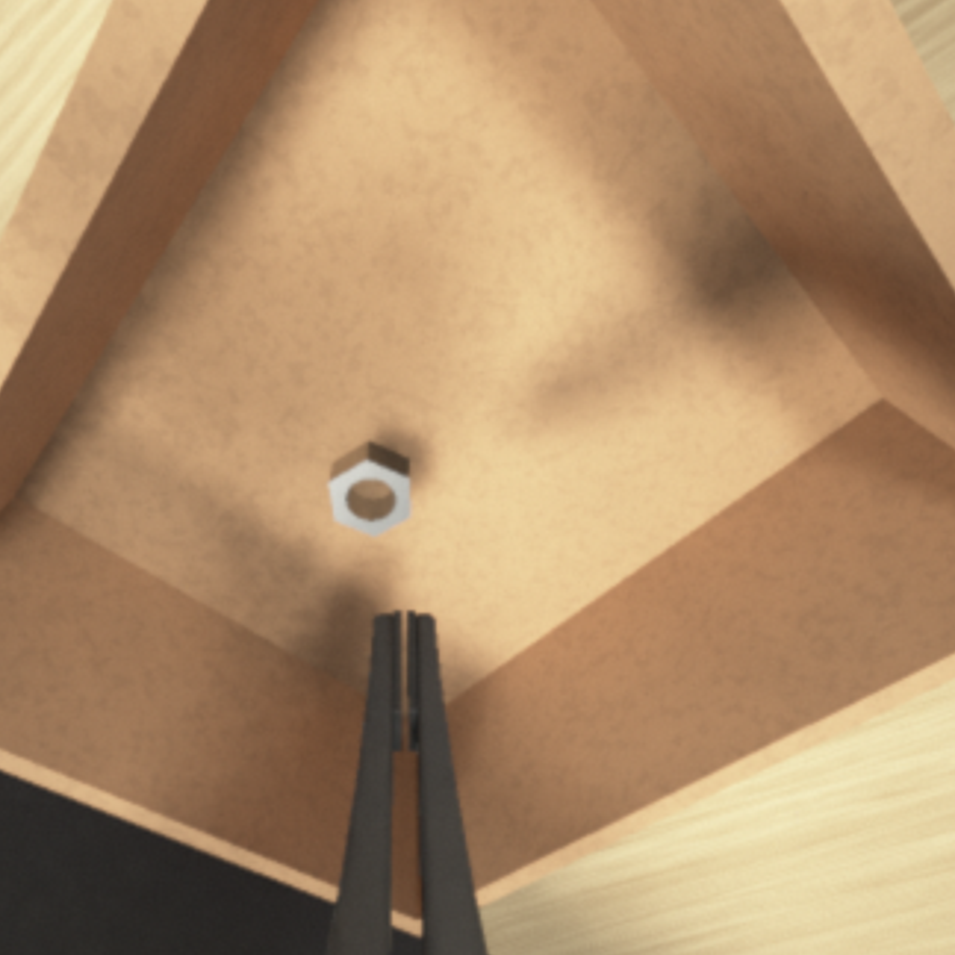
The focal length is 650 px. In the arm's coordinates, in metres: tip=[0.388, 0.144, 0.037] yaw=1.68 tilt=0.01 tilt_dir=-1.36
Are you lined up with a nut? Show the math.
Nut: pixel (372, 508)
Where the gripper would land: (406, 508)
Error right in the image ≈ -0.008 m
Error up in the image ≈ -0.004 m
Image right, in the arm's axes = (cos(yaw), sin(yaw)) = (cos(1.68), sin(1.68)) = (-0.109, 0.994)
Image up, in the arm's axes = (-sin(yaw), cos(yaw)) = (-0.994, -0.109)
Move = error right × image right + error up × image up = -0.008 × (-0.109, 0.994) + (-0.004) × (-0.994, -0.109) = (0.005, -0.008) m
Goal = tip + move = (0.388, 0.144) + (0.005, -0.008) = (0.393, 0.136) m
Length of the move = √(0.005² + (-0.008)²) = 0.009 m
Lined up (within 0.02 m)? 0.009 < 0.02, so yes
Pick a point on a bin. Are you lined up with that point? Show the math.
Bin: pixel (537, 390)
Where the gripper would land: (406, 508)
Error right in the image ≈ 0.031 m
Error up in the image ≈ 0.027 m
Image right, in the arm's axes = (cos(yaw), sin(yaw)) = (cos(1.68), sin(1.68)) = (-0.109, 0.994)
Image up, in the arm's axes = (-sin(yaw), cos(yaw)) = (-0.994, -0.109)
Move = error right × image right + error up × image up = 0.031 × (-0.109, 0.994) + 0.027 × (-0.994, -0.109) = (-0.030, 0.028) m
Goal = tip + move = (0.388, 0.144) + (-0.030, 0.028) = (0.358, 0.172) m
Length of the move = √((-0.030)² + 0.028²) = 0.041 m
Lined up (within 0.02 m)? 0.041 ≥ 0.02, so no
